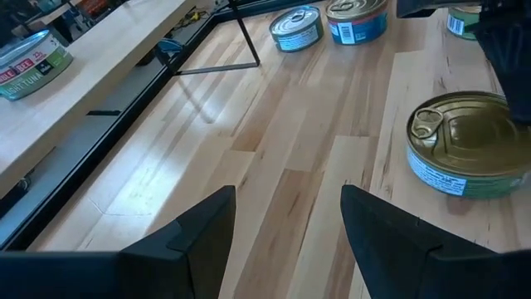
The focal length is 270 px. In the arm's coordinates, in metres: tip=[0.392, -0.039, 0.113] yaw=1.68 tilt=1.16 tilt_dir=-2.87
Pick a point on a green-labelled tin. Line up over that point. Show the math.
Green-labelled tin: pixel (469, 146)
Going straight down, the gripper lands at: (342, 291)
Error right in the picture ≈ 0.109 m
Error up in the picture ≈ 0.071 m
Picture right, in the arm's axes = (cos(yaw), sin(yaw)) = (cos(1.68), sin(1.68)) = (-0.109, 0.994)
Picture up, in the arm's axes = (-sin(yaw), cos(yaw)) = (-0.994, -0.109)
Move = error right × picture right + error up × picture up = 0.109 × (-0.109, 0.994) + 0.071 × (-0.994, -0.109) = (-0.082, 0.101) m
Goal = tip + move = (0.392, -0.039) + (-0.082, 0.101) = (0.310, 0.062) m
Distance to move = √((-0.082)² + 0.101²) = 0.130 m
Lined up to begin with (within 0.02 m)? 0.130 ≥ 0.02, so no
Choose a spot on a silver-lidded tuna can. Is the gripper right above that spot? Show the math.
Silver-lidded tuna can: pixel (295, 28)
Going straight down, the gripper lands at: (342, 291)
Error right in the picture ≈ 0.007 m (as if seen from straight overhead; perspective puts the point's pixel left of the landing spot)
Error up in the picture ≈ 0.360 m
Picture right, in the arm's axes = (cos(yaw), sin(yaw)) = (cos(1.68), sin(1.68)) = (-0.109, 0.994)
Picture up, in the arm's axes = (-sin(yaw), cos(yaw)) = (-0.994, -0.109)
Move = error right × picture right + error up × picture up = 0.007 × (-0.109, 0.994) + 0.360 × (-0.994, -0.109) = (-0.359, -0.032) m
Goal = tip + move = (0.392, -0.039) + (-0.359, -0.032) = (0.033, -0.071) m
Distance to move = √((-0.359)² + (-0.032)²) = 0.360 m
Lined up (within 0.02 m)? 0.360 ≥ 0.02, so no
